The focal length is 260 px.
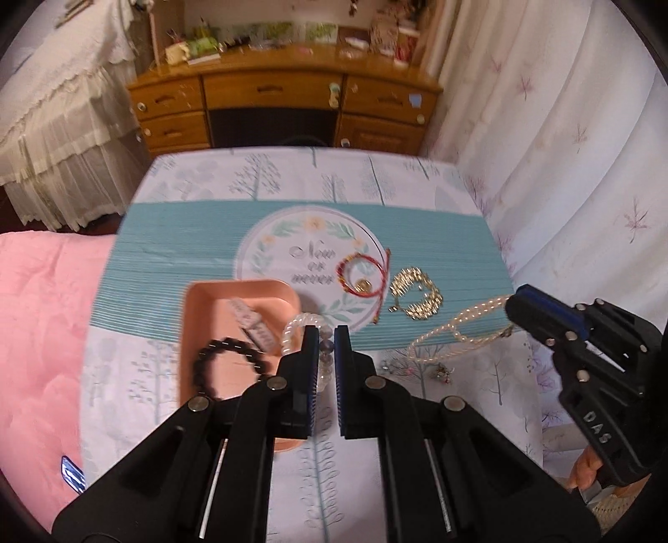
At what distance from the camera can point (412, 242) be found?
378mm

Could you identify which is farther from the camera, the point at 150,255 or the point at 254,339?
the point at 150,255

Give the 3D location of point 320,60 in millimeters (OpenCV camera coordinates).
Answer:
(-24, -699, 684)

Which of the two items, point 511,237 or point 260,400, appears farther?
point 511,237

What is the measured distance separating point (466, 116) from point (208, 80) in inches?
33.82

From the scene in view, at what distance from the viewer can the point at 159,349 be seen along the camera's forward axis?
252 mm

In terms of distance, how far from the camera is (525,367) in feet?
0.93

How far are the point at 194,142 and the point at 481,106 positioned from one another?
1036mm

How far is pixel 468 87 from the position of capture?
56.1cm

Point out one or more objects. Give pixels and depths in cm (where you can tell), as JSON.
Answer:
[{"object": "gold spiky bracelet", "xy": [418, 299]}, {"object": "wooden desk", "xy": [284, 100], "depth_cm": 75.4}, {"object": "red cord bracelet", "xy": [363, 278]}, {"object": "pearl necklace", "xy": [455, 330]}, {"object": "shallow pink tray", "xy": [246, 290], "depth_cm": 28.5}, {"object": "black bead bracelet", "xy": [228, 364]}]

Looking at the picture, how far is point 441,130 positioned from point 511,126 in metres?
0.36

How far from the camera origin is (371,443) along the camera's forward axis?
228 mm

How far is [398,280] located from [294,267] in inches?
5.53

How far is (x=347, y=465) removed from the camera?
21.2cm

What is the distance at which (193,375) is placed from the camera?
0.760 ft

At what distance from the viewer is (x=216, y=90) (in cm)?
68.4

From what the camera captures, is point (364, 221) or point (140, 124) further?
point (140, 124)

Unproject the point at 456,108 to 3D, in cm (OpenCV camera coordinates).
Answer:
(42.0, -50.4, 65.1)
